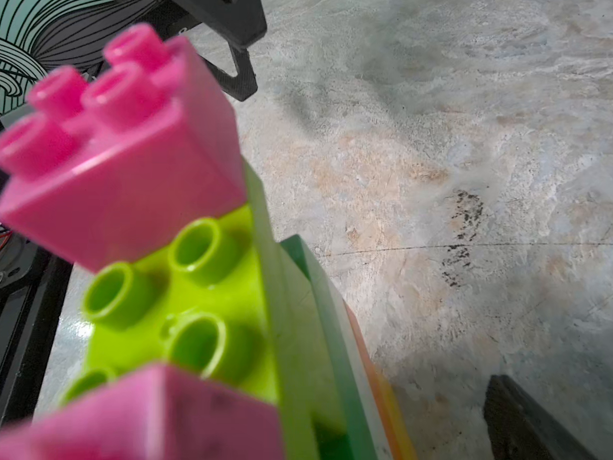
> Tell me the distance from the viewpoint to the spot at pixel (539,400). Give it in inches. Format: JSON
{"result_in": 5.2}
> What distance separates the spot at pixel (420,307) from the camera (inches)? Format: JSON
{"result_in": 6.6}
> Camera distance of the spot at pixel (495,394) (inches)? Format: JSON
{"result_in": 5.0}
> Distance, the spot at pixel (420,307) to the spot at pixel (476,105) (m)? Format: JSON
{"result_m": 0.141}
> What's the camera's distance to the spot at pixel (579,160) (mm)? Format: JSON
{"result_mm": 171}
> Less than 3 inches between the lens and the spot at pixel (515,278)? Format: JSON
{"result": false}
